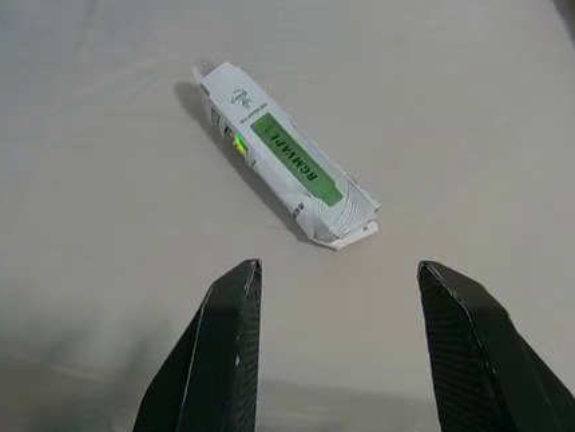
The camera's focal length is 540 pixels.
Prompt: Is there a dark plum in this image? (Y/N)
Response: N

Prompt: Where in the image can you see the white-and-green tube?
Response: x=288, y=154

